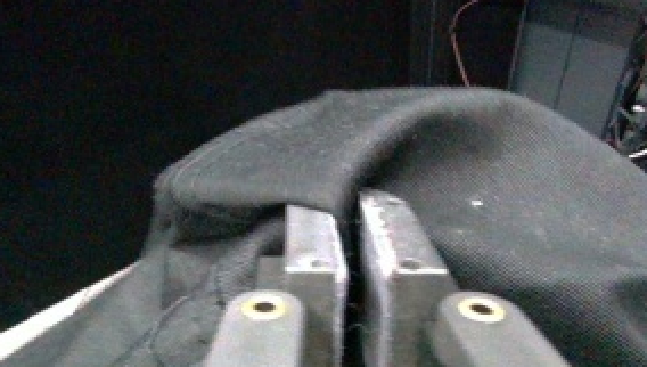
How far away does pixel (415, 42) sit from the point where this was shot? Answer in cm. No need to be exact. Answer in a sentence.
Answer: The depth of pixel (415, 42) is 133cm.
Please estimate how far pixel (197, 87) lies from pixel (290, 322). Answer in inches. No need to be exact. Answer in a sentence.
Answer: The estimated distance from pixel (290, 322) to pixel (197, 87) is 43in.
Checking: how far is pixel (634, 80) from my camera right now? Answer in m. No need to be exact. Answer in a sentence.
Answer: The z-distance from the camera to pixel (634, 80) is 1.41m.
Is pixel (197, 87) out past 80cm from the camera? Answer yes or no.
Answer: yes
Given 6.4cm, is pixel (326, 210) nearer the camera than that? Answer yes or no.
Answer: no
